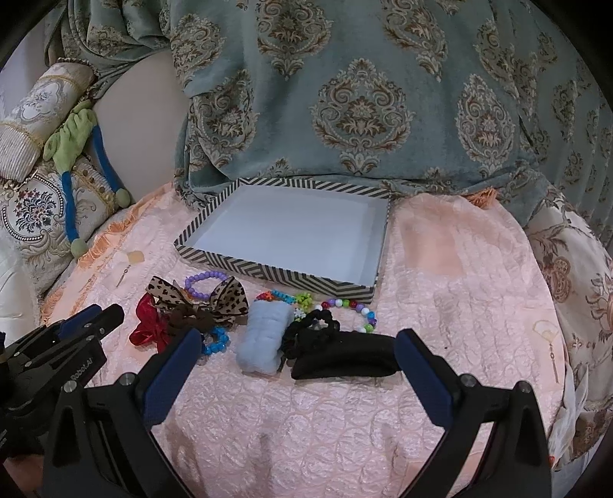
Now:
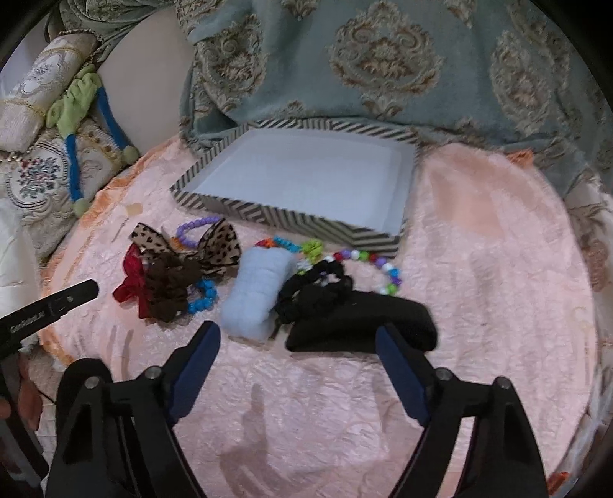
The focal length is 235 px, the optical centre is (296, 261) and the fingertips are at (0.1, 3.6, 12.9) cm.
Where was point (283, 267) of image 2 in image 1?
[284, 316]
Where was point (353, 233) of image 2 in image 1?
[337, 287]
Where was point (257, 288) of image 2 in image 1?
[266, 333]
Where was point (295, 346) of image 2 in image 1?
[299, 375]
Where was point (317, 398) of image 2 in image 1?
[318, 413]
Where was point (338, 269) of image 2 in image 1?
[327, 316]
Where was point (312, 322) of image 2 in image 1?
[311, 357]
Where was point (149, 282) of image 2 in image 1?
[171, 330]
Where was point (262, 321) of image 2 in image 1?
[272, 359]
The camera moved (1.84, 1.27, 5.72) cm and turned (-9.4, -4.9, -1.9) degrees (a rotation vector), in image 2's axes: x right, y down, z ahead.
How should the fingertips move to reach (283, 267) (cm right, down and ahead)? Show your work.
Match in image 1: (284, 316)
Lens distortion: small
Without the rotation = (284, 316) rotated by (9.4, 4.9, 1.9) degrees = (303, 276)
Shift in x = 303 − 283 = 20 px
Pixels from centre = 303 − 296 = 7 px
Depth = (focal length × move right − pixels from centre × move ahead) ÷ shift = (235 × 1.84 − 7 × 5.72) ÷ 20 = (432.4 − 40.04) ÷ 20 = 392.36 ÷ 20 = 19.6 cm
Right of the camera = (x − centre x) × depth ÷ focal length = (283 − 296) × 19.6 ÷ 235 = -1.1 cm
Down from the camera = (y − centre y) × depth ÷ focal length = (267 − 261) × 19.6 ÷ 235 = 0.5 cm
Offset = (right, down, depth) − fingertips = (-1.1, 0.5, 19.6) − (0.1, 3.6, 12.9) = (-1.2, -3.1, 6.7) cm
Between the fingers? no
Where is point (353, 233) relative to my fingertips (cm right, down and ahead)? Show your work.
Match in image 1: (337, 287)
Lens distortion: small
Without the rotation = (337, 287) rotated by (9.4, 4.9, 1.9) degrees = (358, 250)
Shift in y = 250 − 233 = 17 px
Pixels from centre = 250 − 261 = -11 px
Depth = (focal length × move down − pixels from centre × move ahead) ÷ shift = (235 × 1.27 − (-11) × 5.72) ÷ 17 = (298.45 − (-62.92)) ÷ 17 = 361.37 ÷ 17 = 21.3 cm
Right of the camera ≈ 5.3 cm
Down from the camera ≈ -2.6 cm
Offset = (right, down, depth) − fingertips = (5.3, -2.6, 21.3) − (0.1, 3.6, 12.9) = (5.2, -6.2, 8.4) cm
Between the fingers? no
